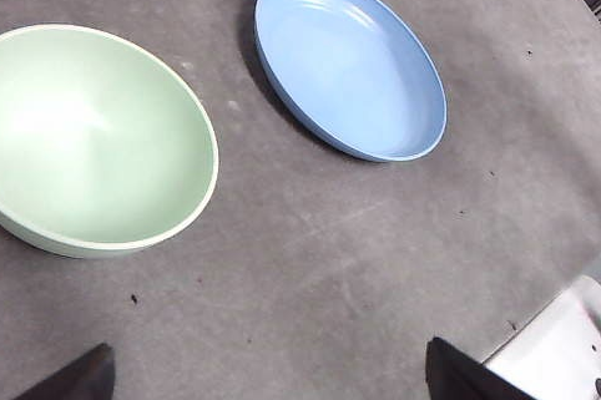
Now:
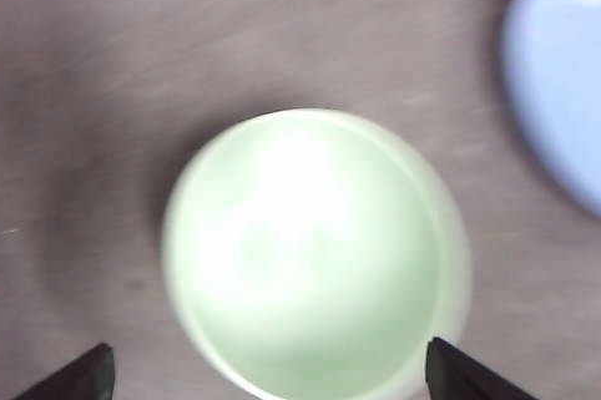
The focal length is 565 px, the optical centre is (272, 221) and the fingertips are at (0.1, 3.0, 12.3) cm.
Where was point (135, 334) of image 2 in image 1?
out of view
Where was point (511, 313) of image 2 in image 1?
[280, 222]
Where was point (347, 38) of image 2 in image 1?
[123, 12]
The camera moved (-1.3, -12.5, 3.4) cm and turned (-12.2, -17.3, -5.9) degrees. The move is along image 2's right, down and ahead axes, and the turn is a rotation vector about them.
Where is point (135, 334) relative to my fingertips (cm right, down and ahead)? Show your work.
Same point in image 1: out of view, so can't triangulate
Estimated depth ≈ 27.6 cm
Right of the camera = (x - centre x) × depth / focal length = (135 - 272) × 27.6 / 565 = -6.7 cm
Down from the camera = (y - centre y) × depth / focal length = (334 - 221) × 27.6 / 565 = 5.5 cm
Offset = (right, down, depth) - fingertips = (-6.7, 5.5, 27.6) - (0.1, 3.0, 12.3) = (-6.8, 2.5, 15.3) cm
If I closed now, would that point be between the fingertips? no
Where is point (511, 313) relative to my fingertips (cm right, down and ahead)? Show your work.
Same point in image 1: (280, 222)
Lens distortion: small
Corrected for the turn = (280, 222) rotated by (12.2, 17.3, 5.9) degrees = (466, 106)
Disparity in y = 106 - 313 = -207 px
Pixels from centre = 106 - 221 = -115 px
Depth = (focal length × move down - pixels from centre × move ahead) / disparity = (565 × (-12.5) - (-115) × 3.4) / (-207) = (-7062.5 - (-391)) / (-207) = -6671.5 / (-207) = 32.2 cm
Right of the camera = (x - centre x) × depth / focal length = (511 - 272) × 32.2 / 565 = 13.6 cm
Down from the camera = (y - centre y) × depth / focal length = (313 - 221) × 32.2 / 565 = 5.2 cm
Offset = (right, down, depth) - fingertips = (13.6, 5.2, 32.2) - (0.1, 3.0, 12.3) = (13.5, 2.2, 19.9) cm
If I closed now, would that point be between the fingertips? no
